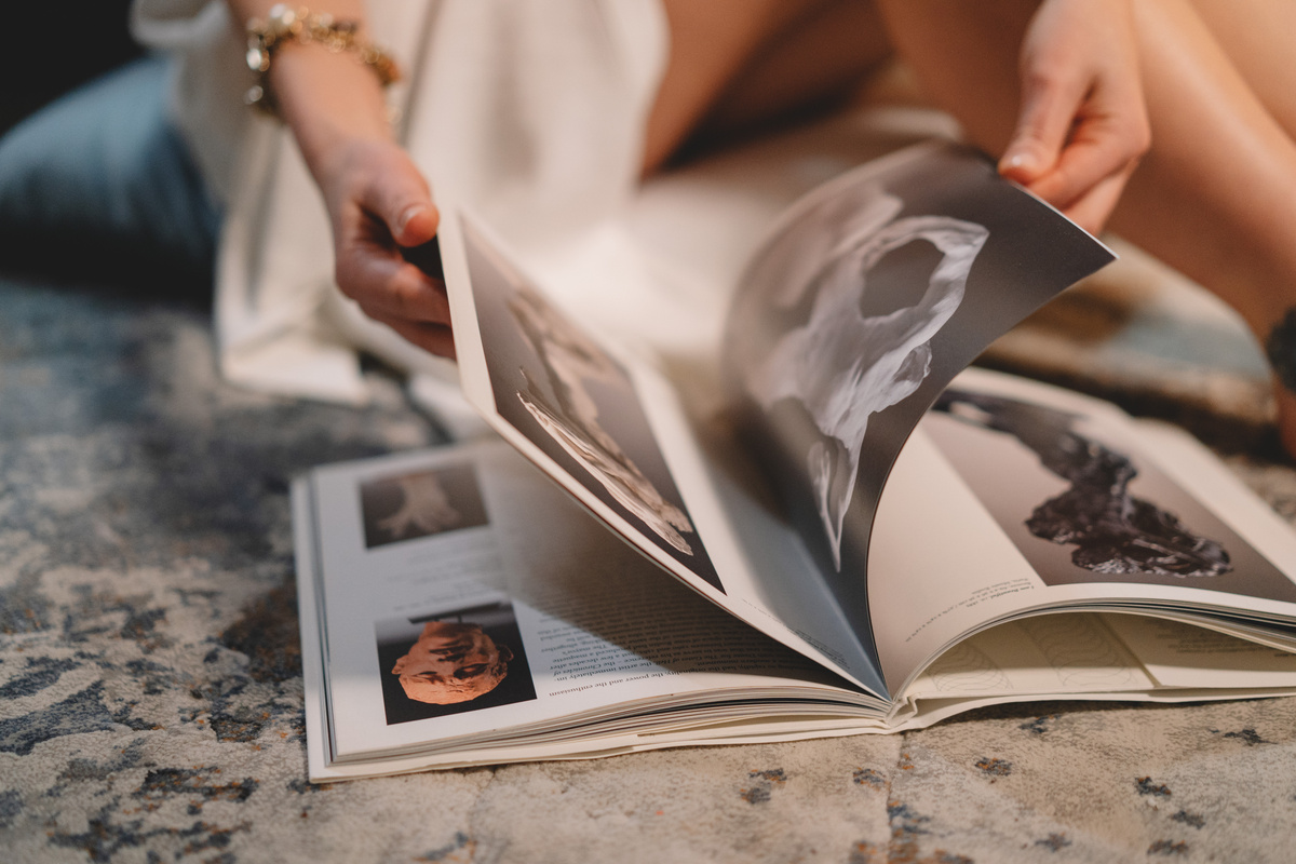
**Question:** distance camera the point at <662, 644>
**Answer:** 343 mm

**Question:** Please report the distance between the lens and the magazine page located at <510, 615>.
**Answer:** 362 mm

**Question:** For this image, determine the depth of the point at <966, 513>.
**Answer:** 383 mm

**Question:** What's the z-distance of the point at <466, 716> from the camera?
**Answer:** 319 mm

**Question:** Estimate the distance from the camera to the point at <469, 525>.
**Answer:** 419 mm

**Question:** I want to know how far the point at <466, 716> is from the magazine page located at <510, 615>.
**Answer:** 50 mm

